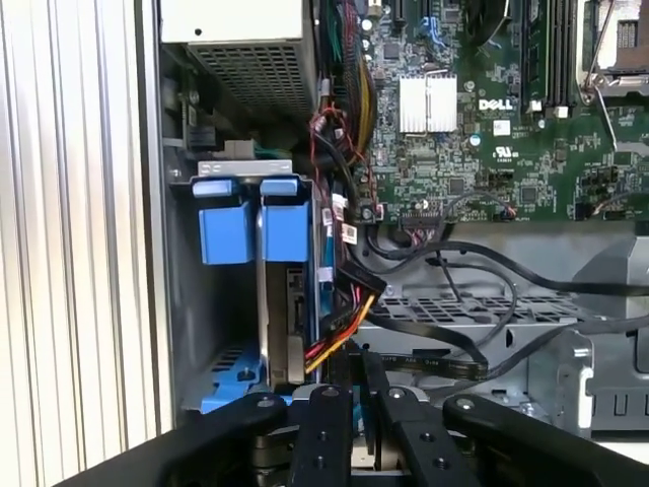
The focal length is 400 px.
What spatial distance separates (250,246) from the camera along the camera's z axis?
19.4 cm

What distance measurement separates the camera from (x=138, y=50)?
0.558 ft

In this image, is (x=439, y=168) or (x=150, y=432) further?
(x=150, y=432)

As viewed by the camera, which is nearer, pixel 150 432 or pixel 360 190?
pixel 360 190

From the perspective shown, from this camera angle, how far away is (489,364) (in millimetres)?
245

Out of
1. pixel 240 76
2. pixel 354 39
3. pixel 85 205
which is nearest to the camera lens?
pixel 240 76

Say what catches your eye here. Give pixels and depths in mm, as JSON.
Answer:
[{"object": "disk", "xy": [283, 316], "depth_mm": 196}, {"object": "black plug", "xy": [361, 277], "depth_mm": 184}, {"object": "mainboard", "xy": [478, 152], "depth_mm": 315}, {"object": "drive cage", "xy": [183, 305], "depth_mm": 210}]

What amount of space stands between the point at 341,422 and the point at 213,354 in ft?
0.597

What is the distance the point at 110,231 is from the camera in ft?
1.152

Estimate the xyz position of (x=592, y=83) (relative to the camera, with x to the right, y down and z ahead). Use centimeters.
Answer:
(20.6, -12.7, 30.6)

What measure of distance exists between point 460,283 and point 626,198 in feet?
0.478

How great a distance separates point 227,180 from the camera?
0.189 metres

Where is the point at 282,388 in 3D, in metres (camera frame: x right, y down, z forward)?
(-0.021, 0.068, 0.196)

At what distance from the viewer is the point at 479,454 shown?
0.345 ft

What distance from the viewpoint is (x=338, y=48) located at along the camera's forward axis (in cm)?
28.1

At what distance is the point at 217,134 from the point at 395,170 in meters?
0.158

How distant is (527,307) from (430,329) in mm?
97

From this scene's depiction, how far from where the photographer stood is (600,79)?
30.4 centimetres
